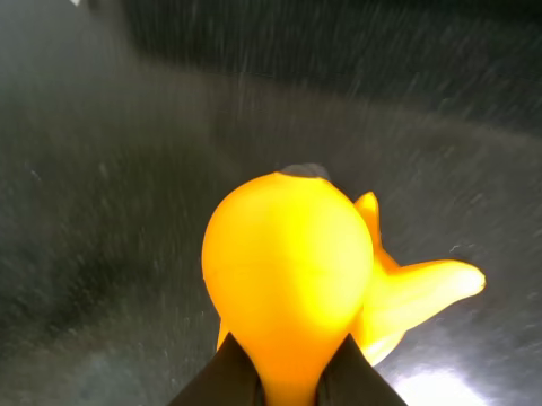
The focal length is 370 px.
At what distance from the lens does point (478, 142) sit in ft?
0.79

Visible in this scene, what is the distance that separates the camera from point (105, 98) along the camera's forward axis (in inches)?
11.02

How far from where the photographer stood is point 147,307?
0.24 metres

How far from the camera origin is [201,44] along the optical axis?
0.923 ft

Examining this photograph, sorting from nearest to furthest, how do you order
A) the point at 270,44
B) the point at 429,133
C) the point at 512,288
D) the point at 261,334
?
the point at 261,334 < the point at 512,288 < the point at 429,133 < the point at 270,44

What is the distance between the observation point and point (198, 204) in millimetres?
251

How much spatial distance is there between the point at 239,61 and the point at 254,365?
0.813 ft

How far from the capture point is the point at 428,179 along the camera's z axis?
0.24m

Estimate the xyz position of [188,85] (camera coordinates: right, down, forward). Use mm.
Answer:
(-63, -89, 274)

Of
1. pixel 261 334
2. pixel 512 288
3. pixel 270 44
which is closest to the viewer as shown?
pixel 261 334

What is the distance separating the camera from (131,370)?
23.0cm

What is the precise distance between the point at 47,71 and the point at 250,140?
0.18 metres

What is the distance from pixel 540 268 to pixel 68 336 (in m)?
0.30

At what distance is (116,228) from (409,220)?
0.20 metres

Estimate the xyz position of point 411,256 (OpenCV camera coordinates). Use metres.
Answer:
(0.087, 0.033, 0.229)

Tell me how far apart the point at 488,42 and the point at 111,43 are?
28.3cm

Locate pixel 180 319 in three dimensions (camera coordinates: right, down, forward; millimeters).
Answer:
(-59, 75, 235)

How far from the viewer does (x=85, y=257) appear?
252 millimetres

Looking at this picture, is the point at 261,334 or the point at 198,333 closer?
the point at 261,334

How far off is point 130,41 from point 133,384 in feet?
0.83

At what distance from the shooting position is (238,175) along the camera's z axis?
0.25 m

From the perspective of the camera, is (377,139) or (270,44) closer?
(377,139)

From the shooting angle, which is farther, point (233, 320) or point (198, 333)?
point (198, 333)
